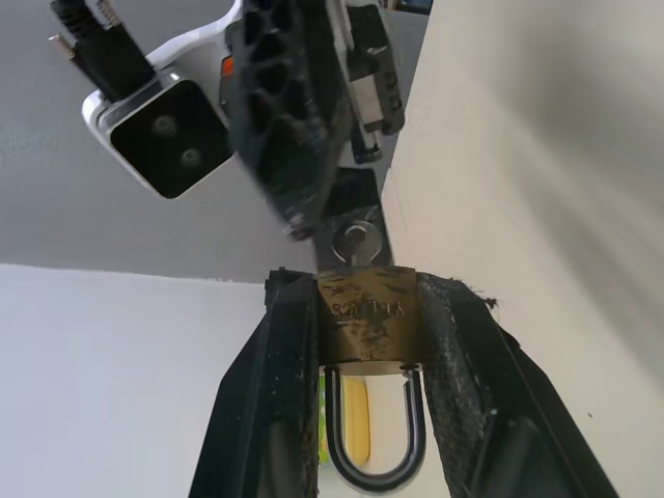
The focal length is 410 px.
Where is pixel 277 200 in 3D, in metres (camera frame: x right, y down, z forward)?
(-0.012, -0.012, 0.090)

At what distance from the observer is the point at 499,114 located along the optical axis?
0.322m

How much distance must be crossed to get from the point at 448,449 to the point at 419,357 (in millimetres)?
20

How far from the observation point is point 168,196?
0.560 feet

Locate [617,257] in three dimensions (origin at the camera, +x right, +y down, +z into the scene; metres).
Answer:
(0.137, 0.001, 0.195)

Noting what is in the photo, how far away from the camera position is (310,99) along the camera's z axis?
85 mm

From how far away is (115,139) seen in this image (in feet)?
0.476

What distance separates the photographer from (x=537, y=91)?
0.890 ft

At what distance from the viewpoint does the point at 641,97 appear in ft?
0.618

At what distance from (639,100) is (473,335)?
19.1 centimetres

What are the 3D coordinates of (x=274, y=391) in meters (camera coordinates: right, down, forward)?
(-0.009, 0.021, 0.062)

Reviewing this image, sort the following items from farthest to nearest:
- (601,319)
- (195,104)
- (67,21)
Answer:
(601,319) > (195,104) > (67,21)

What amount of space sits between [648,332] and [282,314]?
177mm

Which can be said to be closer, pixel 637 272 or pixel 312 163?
pixel 312 163

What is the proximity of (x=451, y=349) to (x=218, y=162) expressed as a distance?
5.31 inches

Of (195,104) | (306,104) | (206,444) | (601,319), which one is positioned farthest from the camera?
(601,319)

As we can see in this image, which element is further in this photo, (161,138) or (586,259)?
(586,259)

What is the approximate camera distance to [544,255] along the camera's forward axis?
252 mm

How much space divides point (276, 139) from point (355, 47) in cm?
6.1

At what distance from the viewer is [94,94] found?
0.463ft

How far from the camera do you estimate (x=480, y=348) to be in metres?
0.067

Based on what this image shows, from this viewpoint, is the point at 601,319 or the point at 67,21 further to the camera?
the point at 601,319

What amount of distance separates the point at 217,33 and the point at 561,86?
212 mm
